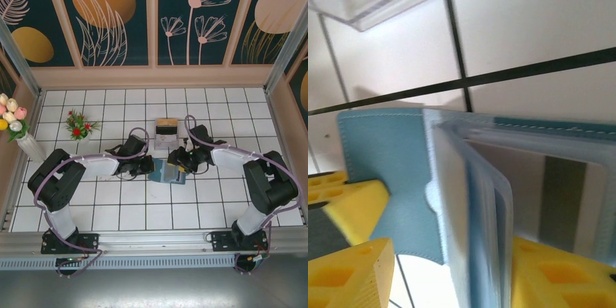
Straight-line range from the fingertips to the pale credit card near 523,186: 37 mm.
